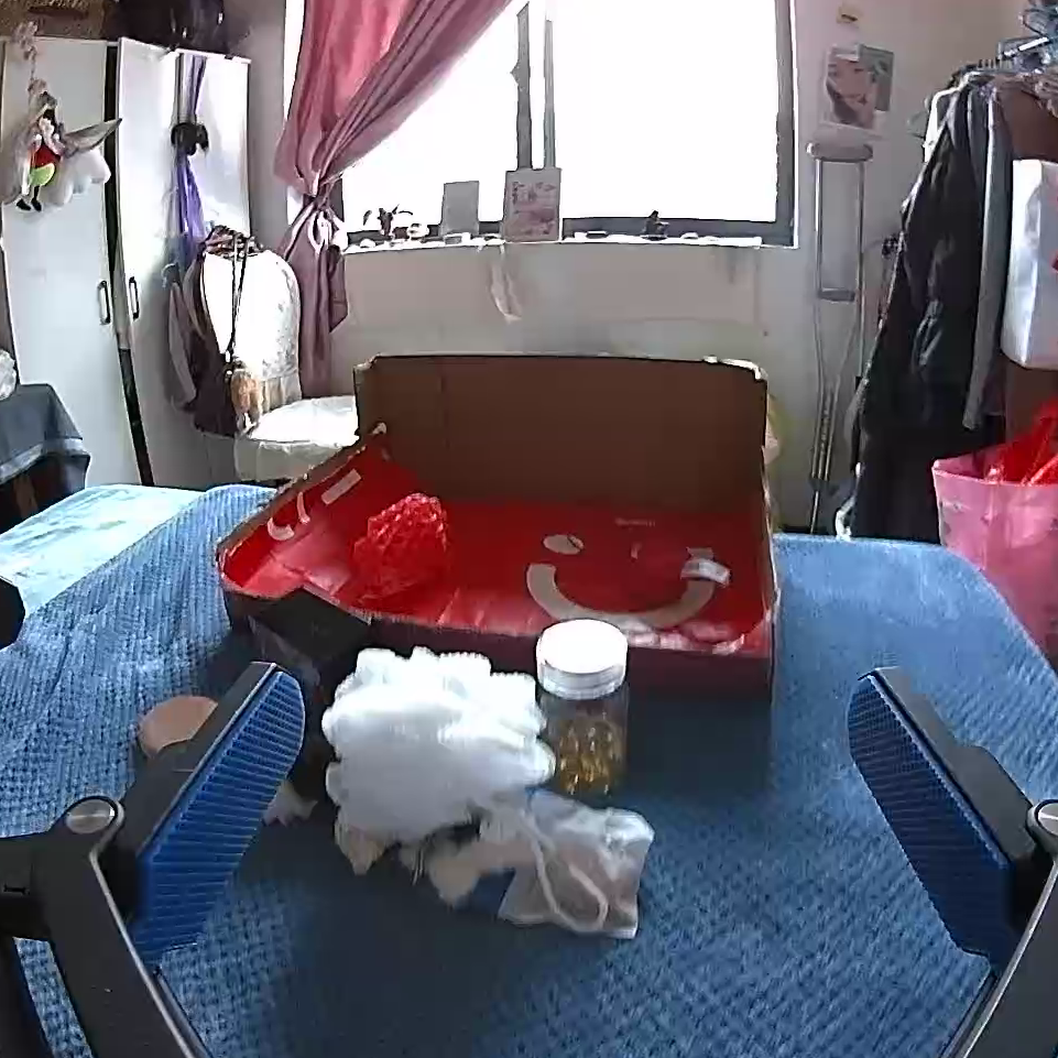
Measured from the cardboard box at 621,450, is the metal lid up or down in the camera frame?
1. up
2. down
2.
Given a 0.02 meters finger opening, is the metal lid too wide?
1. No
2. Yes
2.
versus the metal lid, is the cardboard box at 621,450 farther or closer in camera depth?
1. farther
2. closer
1.
